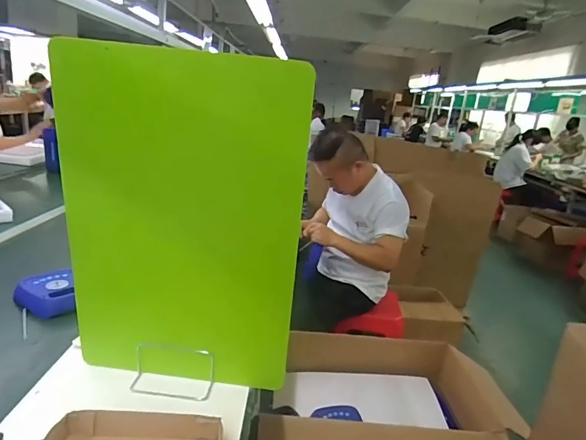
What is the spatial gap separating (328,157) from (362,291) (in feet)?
1.726

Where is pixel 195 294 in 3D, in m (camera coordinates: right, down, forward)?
(-0.174, 0.134, 0.735)

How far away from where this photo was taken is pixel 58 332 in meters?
0.926

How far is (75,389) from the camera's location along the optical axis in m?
0.738

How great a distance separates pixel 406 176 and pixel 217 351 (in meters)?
1.808

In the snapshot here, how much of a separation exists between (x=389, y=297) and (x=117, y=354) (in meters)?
1.127

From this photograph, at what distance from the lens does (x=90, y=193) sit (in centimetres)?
65.8

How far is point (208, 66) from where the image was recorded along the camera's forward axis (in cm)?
61.4

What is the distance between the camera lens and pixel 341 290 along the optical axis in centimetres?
156.4

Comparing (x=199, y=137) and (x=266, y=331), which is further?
(x=266, y=331)

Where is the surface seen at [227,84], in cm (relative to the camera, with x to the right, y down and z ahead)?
(-9.9, -20.5, 62.4)

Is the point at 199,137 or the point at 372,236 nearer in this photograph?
the point at 199,137

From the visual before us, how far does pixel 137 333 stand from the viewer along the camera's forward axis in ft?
2.529

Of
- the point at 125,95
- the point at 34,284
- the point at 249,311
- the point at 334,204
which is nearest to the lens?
the point at 125,95

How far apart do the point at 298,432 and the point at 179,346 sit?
0.421m

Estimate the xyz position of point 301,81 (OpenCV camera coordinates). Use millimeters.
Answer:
(13, -205, 605)

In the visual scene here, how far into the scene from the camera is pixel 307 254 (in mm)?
1524

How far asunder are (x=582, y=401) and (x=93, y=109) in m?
0.984

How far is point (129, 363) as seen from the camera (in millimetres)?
786

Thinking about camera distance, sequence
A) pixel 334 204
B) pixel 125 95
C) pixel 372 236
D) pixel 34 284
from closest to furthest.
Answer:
pixel 125 95, pixel 34 284, pixel 372 236, pixel 334 204

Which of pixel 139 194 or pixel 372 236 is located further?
pixel 372 236

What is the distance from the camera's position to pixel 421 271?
241.8 cm

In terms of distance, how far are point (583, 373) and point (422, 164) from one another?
162.2cm
